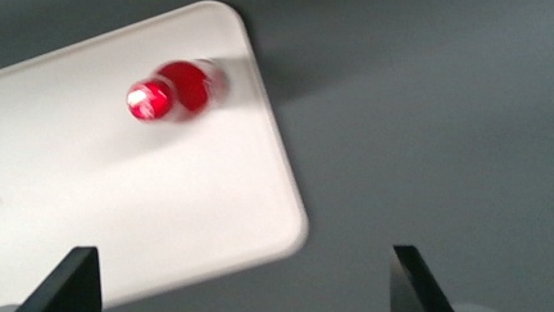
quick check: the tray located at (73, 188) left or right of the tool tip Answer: Left.
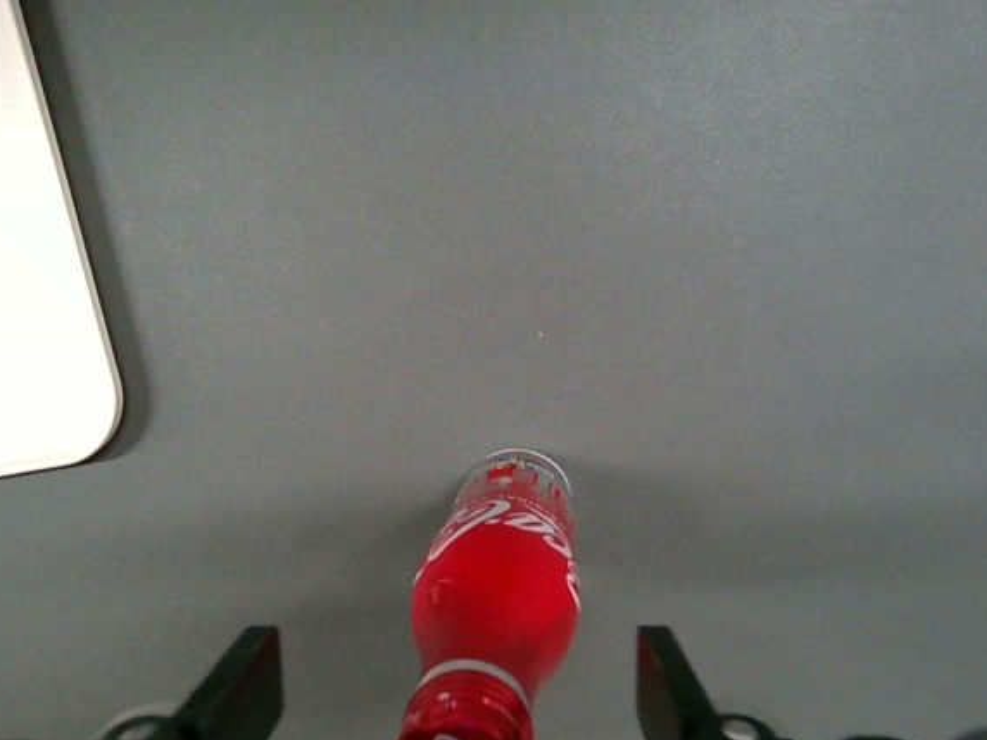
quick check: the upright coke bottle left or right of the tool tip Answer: Right.
